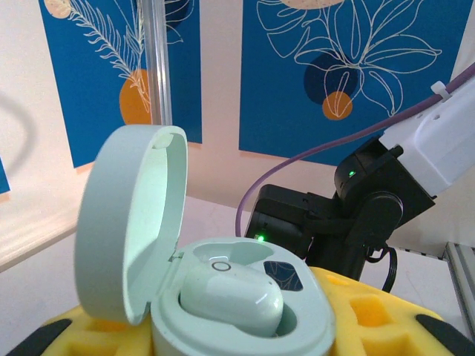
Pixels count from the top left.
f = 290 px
which direction does the lid have to move sideways to be centered in the pic?
Answer: right
Getting the lid to the seated earbud means moving it which way on screen, right or left?
Answer: right
Relative to the lid, is the seated earbud up or down in the image?
Answer: down
